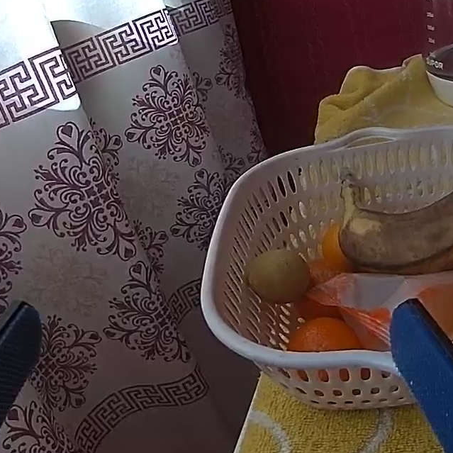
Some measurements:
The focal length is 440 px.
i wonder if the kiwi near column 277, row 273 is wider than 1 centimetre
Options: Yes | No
Yes
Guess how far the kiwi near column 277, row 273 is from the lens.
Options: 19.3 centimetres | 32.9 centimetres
19.3 centimetres
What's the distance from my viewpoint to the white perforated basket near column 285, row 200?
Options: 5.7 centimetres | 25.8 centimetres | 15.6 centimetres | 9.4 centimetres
25.8 centimetres
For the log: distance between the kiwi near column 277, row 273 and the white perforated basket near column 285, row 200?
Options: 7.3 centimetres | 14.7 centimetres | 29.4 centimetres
7.3 centimetres
